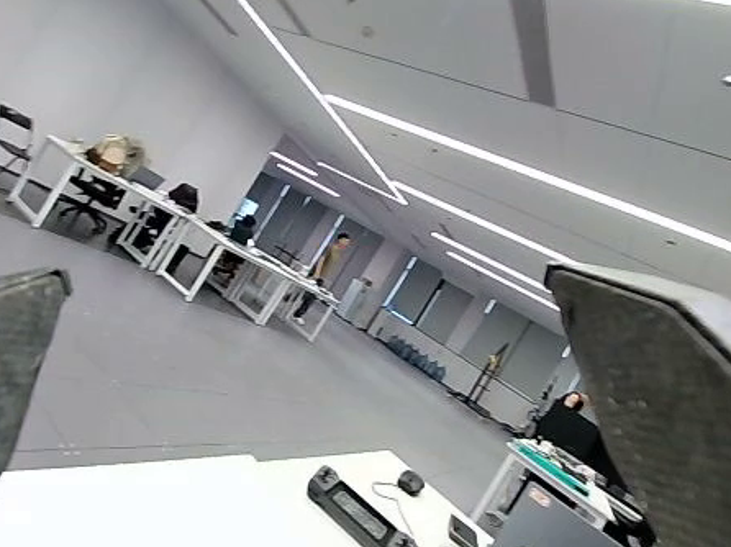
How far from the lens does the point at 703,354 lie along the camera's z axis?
61 millimetres

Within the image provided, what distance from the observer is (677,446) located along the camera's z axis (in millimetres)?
67

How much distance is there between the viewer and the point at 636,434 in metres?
0.07

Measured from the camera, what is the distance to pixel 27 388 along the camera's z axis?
0.265ft

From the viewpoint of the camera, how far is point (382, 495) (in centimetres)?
109.1

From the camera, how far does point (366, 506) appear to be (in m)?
0.88

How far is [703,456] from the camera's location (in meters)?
0.06
